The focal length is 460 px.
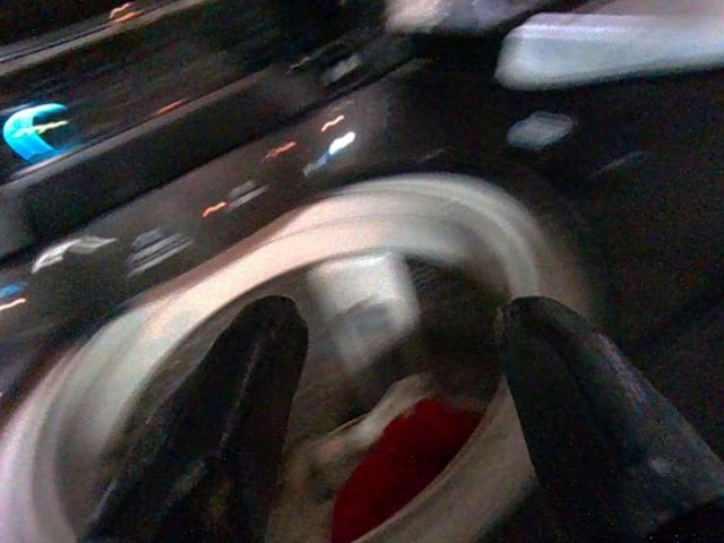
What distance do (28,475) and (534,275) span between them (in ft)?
1.25

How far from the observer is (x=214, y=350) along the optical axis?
0.08 metres

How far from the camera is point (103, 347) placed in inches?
15.37

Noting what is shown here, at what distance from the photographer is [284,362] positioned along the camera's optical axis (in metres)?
0.09

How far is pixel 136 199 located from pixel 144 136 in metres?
0.05

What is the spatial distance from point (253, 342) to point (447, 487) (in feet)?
0.56

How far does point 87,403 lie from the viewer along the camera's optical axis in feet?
1.25

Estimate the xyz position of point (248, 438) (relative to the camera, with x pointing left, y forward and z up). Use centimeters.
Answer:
(1.7, 6.7, -2.4)

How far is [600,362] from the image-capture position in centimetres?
6.8

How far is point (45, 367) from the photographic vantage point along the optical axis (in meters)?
0.37

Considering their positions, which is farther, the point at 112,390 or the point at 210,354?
the point at 112,390

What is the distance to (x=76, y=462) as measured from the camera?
352 millimetres

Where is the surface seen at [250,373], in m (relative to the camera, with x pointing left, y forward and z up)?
(0.018, 0.071, -0.016)

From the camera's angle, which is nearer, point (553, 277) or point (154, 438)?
point (154, 438)

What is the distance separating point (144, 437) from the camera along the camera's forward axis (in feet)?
0.21

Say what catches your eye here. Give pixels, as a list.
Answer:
- red garment (396,464)

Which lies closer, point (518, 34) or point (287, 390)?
point (287, 390)

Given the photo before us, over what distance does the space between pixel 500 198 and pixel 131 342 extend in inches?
13.18
